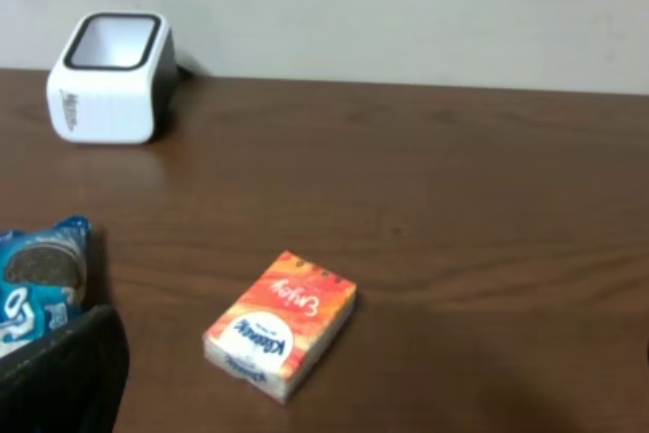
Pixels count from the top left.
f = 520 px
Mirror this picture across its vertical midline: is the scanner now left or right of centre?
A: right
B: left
A
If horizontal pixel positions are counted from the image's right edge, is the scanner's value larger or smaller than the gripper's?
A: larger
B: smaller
A
